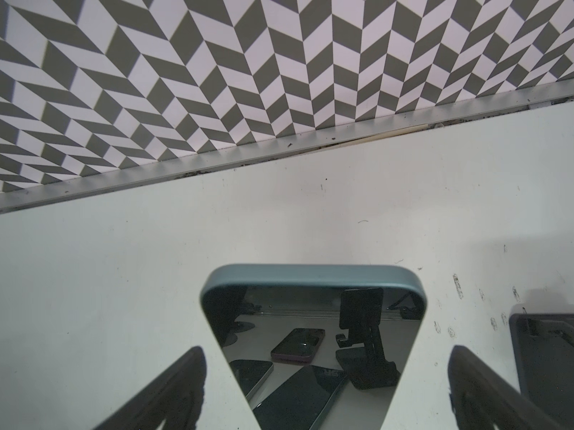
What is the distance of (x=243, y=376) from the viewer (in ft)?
0.328

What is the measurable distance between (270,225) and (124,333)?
7.01 inches

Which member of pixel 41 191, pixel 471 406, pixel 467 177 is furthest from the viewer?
pixel 41 191

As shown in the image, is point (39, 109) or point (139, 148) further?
point (139, 148)

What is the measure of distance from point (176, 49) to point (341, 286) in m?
0.224

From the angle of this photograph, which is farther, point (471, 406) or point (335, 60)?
point (335, 60)

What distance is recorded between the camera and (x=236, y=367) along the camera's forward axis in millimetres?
97

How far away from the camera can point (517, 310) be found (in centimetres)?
18.4

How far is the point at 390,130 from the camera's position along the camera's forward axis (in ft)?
0.923

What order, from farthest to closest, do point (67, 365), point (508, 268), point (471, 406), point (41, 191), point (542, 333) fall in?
point (41, 191) > point (67, 365) > point (508, 268) > point (542, 333) > point (471, 406)

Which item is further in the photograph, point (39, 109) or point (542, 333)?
point (39, 109)

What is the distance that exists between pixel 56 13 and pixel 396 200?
0.288 metres

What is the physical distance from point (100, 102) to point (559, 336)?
1.443ft

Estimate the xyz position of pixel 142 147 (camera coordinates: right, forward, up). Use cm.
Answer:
(-16.2, 30.7, 7.2)

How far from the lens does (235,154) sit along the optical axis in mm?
321

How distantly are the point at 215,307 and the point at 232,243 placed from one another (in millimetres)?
192

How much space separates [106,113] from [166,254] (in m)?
0.138

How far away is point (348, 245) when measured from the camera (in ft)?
0.781

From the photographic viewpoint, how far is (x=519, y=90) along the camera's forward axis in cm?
26.6

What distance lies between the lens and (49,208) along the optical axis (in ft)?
1.110

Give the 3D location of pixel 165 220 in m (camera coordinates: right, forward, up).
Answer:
(-0.135, 0.297, -0.008)

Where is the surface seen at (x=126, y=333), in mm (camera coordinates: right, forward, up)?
(-159, 264, -113)

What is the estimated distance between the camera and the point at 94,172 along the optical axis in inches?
13.30
